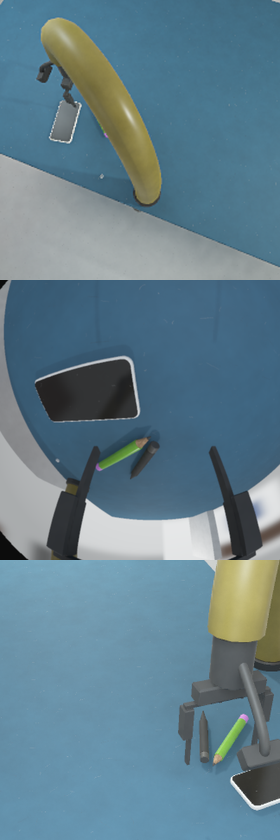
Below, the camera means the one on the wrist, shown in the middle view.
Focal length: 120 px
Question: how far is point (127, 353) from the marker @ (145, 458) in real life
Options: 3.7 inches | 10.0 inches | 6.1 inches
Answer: 6.1 inches

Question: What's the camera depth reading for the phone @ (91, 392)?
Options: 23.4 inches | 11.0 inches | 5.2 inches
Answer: 5.2 inches

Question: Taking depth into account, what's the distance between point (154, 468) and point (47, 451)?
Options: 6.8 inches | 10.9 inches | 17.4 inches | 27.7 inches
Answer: 10.9 inches

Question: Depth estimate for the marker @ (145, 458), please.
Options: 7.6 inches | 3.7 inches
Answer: 7.6 inches

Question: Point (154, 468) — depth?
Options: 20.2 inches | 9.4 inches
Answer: 9.4 inches

